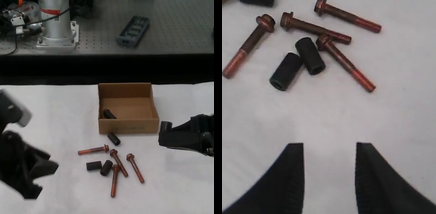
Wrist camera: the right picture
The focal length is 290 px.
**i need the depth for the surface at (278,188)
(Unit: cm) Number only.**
8.3

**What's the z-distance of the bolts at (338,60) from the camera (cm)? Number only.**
28.3

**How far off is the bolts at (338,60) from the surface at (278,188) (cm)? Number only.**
21.2

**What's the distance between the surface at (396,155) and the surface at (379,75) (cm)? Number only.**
8.0

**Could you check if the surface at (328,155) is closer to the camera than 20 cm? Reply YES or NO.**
NO

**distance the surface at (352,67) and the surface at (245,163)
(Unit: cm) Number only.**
12.9

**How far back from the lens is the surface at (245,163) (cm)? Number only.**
24.5

